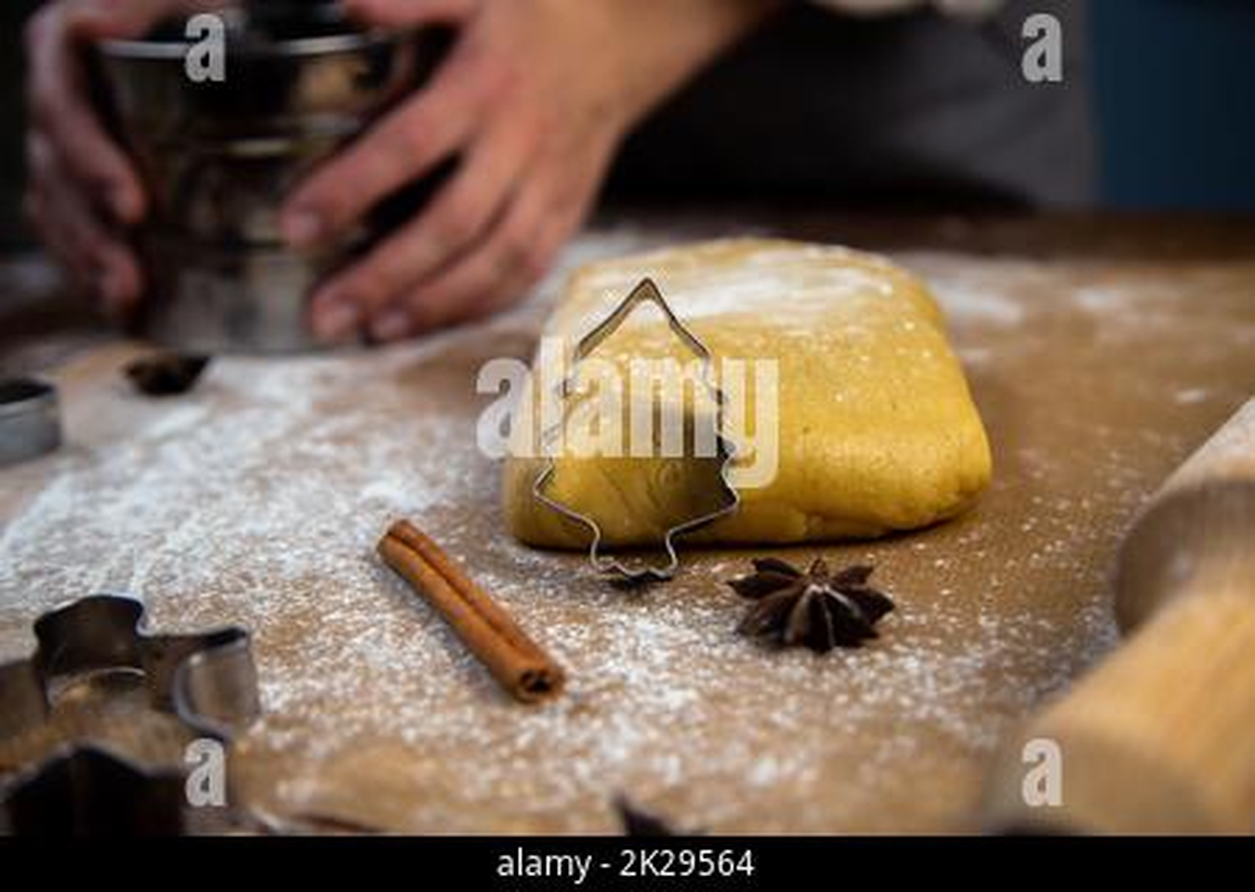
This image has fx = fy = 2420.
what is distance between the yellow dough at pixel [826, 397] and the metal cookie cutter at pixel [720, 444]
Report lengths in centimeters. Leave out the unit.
3.0

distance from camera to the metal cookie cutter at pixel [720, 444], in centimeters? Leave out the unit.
58.1

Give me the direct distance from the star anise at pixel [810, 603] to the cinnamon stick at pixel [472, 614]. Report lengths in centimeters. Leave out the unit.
7.6

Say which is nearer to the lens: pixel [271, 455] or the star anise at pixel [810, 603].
star anise at pixel [810, 603]

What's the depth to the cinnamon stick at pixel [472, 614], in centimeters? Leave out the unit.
54.6

